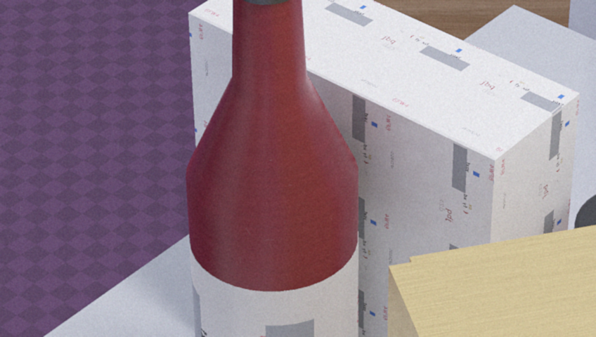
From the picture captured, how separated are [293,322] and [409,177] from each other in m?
0.08

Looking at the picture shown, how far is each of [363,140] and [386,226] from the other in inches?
1.76

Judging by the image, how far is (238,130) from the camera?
86.6 cm

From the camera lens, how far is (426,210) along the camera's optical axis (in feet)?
3.00

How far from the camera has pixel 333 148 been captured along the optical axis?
2.890 ft

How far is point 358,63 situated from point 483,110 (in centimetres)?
6.5

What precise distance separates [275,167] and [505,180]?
0.331ft

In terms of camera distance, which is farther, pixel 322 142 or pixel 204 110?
pixel 204 110

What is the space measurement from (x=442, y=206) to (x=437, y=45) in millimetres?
78

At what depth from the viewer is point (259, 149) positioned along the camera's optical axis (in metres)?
0.86

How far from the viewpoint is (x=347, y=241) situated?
0.90m

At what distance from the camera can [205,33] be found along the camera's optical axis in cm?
96.1

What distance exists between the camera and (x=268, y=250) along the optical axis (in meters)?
0.88

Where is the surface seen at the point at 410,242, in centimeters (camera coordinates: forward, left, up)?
(93.5, -5.1, -3.4)

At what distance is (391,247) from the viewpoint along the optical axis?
94.5cm

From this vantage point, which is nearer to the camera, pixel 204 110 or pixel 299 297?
pixel 299 297

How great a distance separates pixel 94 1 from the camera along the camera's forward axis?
305.1 centimetres

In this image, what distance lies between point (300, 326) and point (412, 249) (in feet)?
0.22

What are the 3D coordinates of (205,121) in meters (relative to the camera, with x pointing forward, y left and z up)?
(0.995, 0.045, 0.023)

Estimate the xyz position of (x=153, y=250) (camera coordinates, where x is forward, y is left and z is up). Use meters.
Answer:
(2.594, 0.182, -0.104)
